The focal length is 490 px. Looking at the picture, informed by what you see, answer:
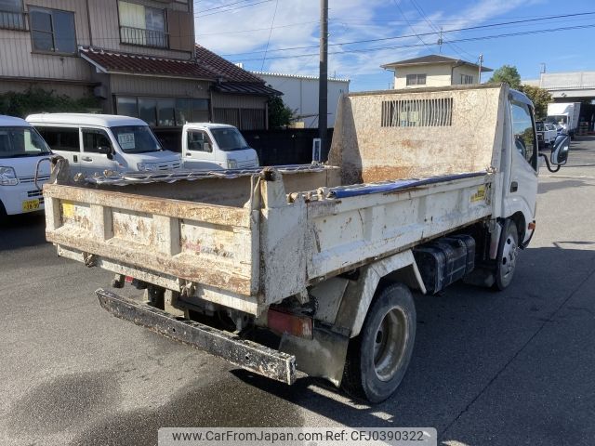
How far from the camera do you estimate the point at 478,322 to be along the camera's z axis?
5203mm

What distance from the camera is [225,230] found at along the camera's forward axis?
8.84 feet

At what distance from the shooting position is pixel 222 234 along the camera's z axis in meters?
2.71

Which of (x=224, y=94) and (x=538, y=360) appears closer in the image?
(x=538, y=360)

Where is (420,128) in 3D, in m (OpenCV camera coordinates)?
(1.46, -1.12, 5.80)

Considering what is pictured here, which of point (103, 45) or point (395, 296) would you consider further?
point (103, 45)

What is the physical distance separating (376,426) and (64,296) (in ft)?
13.3

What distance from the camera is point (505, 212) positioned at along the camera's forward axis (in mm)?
5621

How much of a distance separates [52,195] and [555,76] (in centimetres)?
6574

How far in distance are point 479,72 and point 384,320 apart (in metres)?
43.6

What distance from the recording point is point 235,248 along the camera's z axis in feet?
8.62

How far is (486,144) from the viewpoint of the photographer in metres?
5.34

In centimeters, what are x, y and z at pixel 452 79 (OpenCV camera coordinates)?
(1264, -1173, 3994)

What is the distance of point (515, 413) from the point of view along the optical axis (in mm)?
3525

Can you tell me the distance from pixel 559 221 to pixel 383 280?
28.1 feet

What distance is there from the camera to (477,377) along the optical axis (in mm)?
4035

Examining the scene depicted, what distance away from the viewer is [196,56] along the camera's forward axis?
23.0m

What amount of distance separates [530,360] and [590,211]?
908 centimetres

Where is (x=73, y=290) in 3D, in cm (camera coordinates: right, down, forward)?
(-273, 82, 596)

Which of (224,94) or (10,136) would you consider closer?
(10,136)

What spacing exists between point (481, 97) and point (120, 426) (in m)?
4.74

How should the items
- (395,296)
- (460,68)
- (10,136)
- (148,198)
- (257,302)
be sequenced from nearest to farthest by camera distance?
(257,302)
(148,198)
(395,296)
(10,136)
(460,68)

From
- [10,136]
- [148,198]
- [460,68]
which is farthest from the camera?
[460,68]
